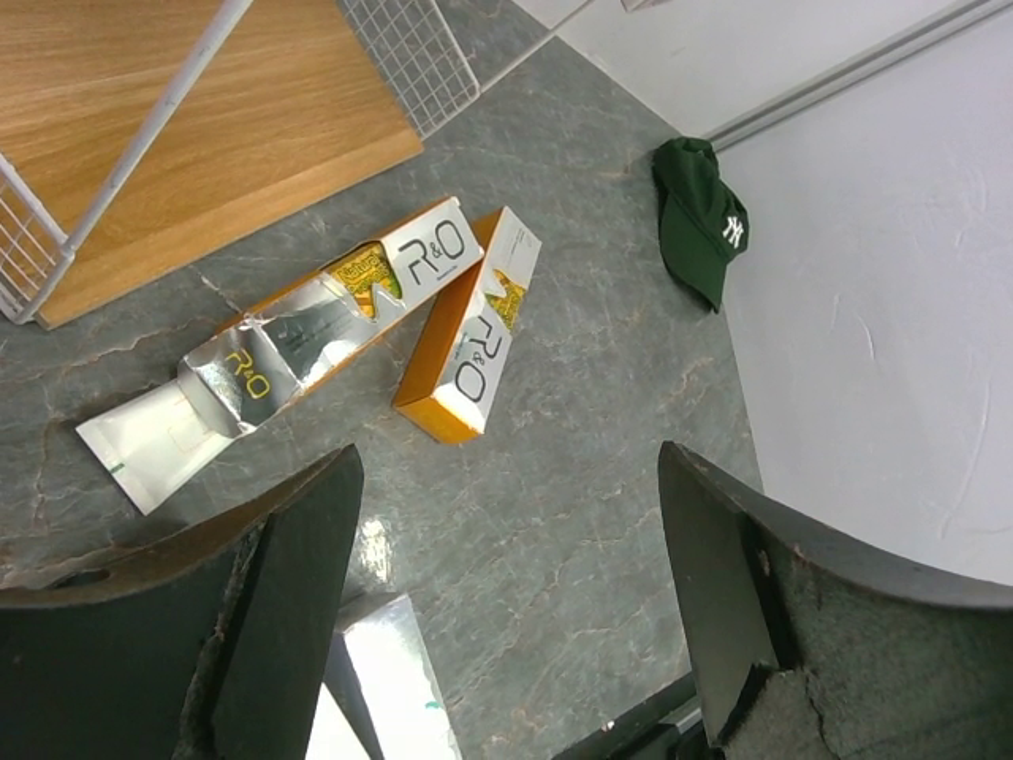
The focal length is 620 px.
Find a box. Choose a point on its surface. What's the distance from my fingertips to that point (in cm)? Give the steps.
Where the fingertips would meet: at (508, 460), depth ≈ 14.9 cm
Box: at (459, 360), depth ≈ 40.4 cm
Forward = object depth - fingertip depth = 40.4 - 14.9 = 25.5 cm
Right of the fingertips ≈ -3.4 cm
Down from the fingertips ≈ -3.3 cm
Distance = sqrt(forward^2 + right^2 + down^2) = sqrt(25.5^2 + (-3.4)^2 + (-3.3)^2) = 25.9 cm
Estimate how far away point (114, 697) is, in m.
0.059
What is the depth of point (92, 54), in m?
0.304
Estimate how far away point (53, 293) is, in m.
0.265
